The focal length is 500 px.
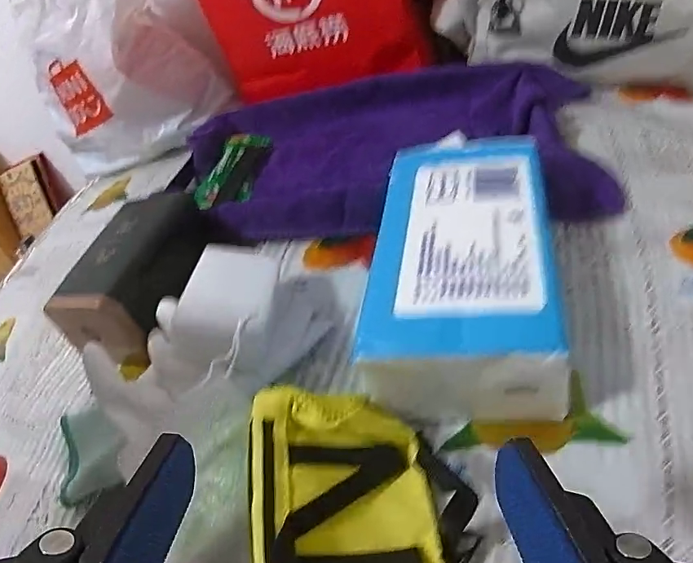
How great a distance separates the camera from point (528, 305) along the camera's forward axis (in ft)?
0.638

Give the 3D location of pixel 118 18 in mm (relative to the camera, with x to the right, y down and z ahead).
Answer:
(-252, -298, 465)

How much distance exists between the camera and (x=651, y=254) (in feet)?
0.866

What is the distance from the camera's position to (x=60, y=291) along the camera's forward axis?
31.7 cm

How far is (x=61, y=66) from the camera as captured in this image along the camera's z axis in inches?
19.28

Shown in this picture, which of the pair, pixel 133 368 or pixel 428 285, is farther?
pixel 133 368

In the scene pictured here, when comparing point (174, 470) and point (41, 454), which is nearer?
point (174, 470)

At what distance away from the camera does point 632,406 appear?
203 mm

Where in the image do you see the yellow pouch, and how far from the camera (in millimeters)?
(344, 508), 189 millimeters

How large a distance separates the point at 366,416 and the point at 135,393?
0.446 ft

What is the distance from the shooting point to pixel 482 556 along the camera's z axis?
177 millimetres

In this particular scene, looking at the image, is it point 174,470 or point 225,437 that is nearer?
point 174,470

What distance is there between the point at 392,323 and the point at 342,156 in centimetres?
26.8

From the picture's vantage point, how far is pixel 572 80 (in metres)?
0.411

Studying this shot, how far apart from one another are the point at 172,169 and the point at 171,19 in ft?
0.811

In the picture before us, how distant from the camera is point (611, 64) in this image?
40.0 cm

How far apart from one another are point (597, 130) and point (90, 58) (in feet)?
1.724

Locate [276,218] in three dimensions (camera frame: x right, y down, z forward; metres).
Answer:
(-0.050, -0.046, 0.360)
